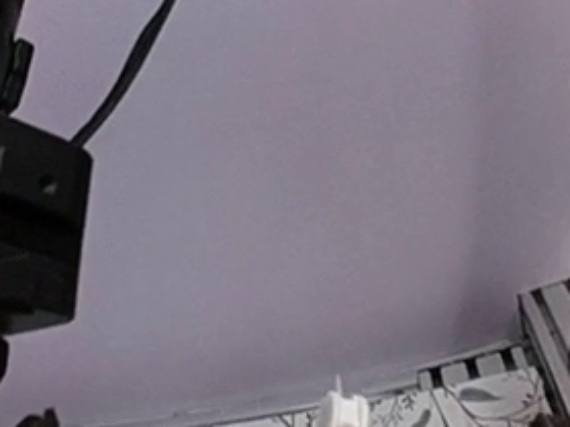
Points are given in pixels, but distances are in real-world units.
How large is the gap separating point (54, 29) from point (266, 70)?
156 millimetres

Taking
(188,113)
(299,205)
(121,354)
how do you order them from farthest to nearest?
(121,354)
(299,205)
(188,113)

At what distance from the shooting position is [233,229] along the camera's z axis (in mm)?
540

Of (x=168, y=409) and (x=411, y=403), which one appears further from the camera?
(x=168, y=409)

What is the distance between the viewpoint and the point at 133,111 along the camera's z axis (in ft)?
1.629

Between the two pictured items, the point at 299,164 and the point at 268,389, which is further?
the point at 268,389

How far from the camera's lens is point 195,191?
52.5cm

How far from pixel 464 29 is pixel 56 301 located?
16.62 inches

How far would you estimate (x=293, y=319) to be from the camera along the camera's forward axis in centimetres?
57.8

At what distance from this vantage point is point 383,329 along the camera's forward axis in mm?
583

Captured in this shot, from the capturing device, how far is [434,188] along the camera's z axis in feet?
1.717

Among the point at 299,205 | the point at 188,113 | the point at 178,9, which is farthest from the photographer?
the point at 299,205

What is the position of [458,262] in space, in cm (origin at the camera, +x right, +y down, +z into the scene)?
(14.0, 4.2, 55.4)

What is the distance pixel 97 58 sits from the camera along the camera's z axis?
1.566ft

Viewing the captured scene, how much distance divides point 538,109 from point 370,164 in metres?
0.134

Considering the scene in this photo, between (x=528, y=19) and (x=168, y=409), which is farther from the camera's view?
(x=168, y=409)

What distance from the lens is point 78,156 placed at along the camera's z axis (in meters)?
0.107

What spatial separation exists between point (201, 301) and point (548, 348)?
0.916ft

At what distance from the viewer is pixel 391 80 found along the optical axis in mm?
484

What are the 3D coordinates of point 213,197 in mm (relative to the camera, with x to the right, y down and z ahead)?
(-54, -12, 527)

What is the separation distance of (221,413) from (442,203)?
0.248m

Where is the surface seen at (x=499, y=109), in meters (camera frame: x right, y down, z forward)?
(0.159, -0.074, 0.495)

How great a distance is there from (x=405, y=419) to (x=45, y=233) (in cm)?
43.6
